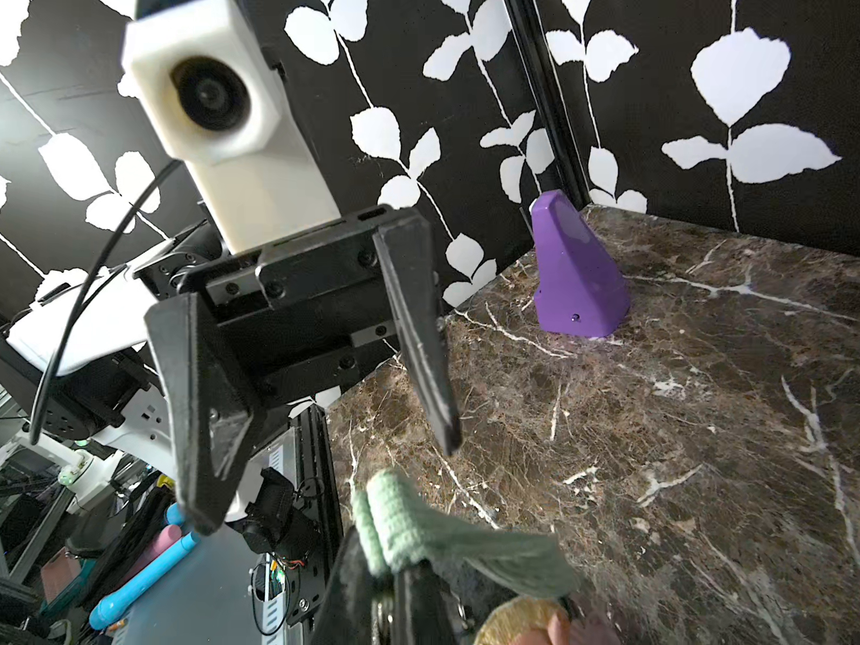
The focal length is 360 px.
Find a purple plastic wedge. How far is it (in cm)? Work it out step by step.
Position in the image: (582, 299)
Edges: (579, 213), (583, 336)
Size in the image = sqrt((583 - 579)**2 + (336 - 213)**2) = 123 px
True size ~ 16.5 cm
Distance from the camera = focal length * true size / size in the image = 360 * 16.5 / 123 = 48.3 cm
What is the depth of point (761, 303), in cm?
42.7
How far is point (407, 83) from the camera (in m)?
0.632
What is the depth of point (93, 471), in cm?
116.6
